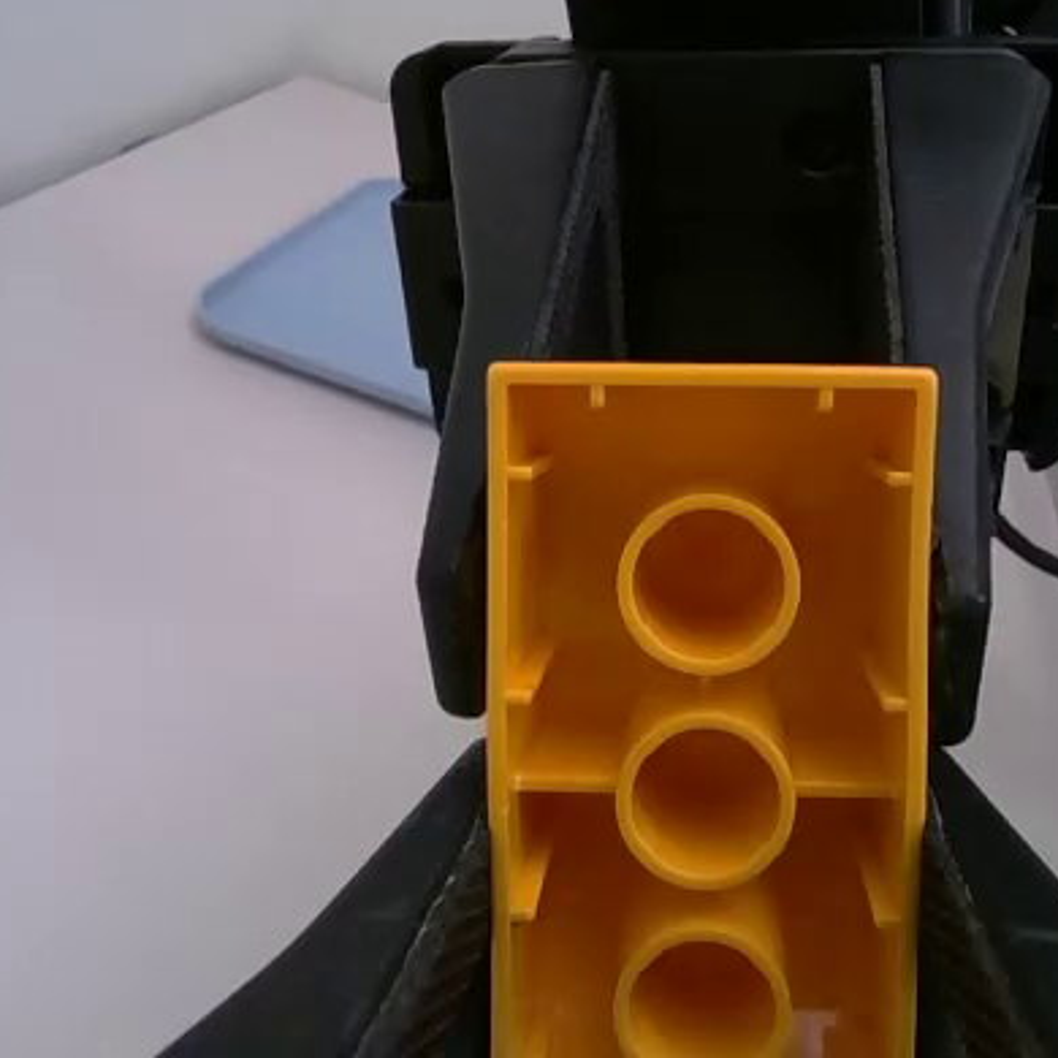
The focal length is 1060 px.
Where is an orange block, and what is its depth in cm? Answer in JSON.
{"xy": [712, 530], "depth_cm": 7.8}
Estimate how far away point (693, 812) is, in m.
0.078
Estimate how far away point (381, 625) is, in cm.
43.5
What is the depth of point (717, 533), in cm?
7.8
